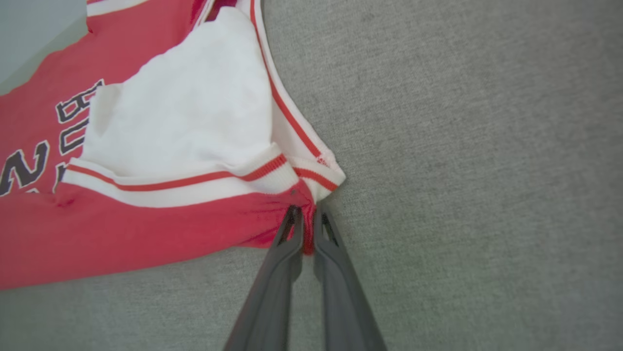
> Is point (214, 175) in excess of 5 cm from the lens? Reply YES or NO.
YES
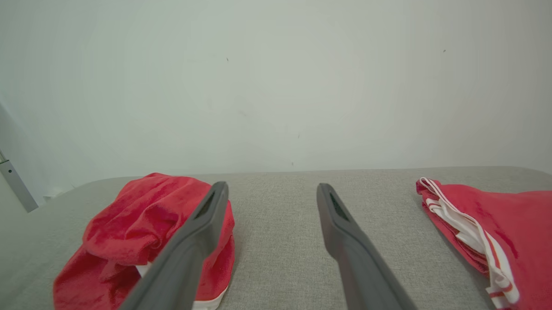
> Is point (78, 10) in excess of 100 cm from the lens? Reply YES or NO.
NO
